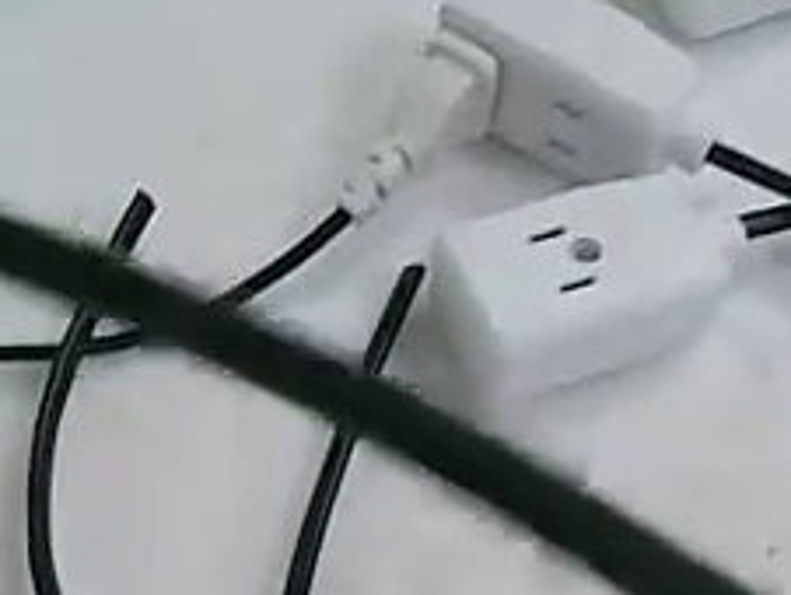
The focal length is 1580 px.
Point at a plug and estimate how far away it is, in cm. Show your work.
Position in the image: (568, 288)
Edges: (443, 327), (740, 234)
Span in the image = √((740 − 443)² + (327 − 234)²) = 311 px
True span ≈ 5.9 cm
Depth = focal length × true span / span in the image = 1580 × 5.9 / 311 = 30.0 cm
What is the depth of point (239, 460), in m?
0.284
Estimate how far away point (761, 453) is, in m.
0.284
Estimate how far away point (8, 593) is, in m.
0.271
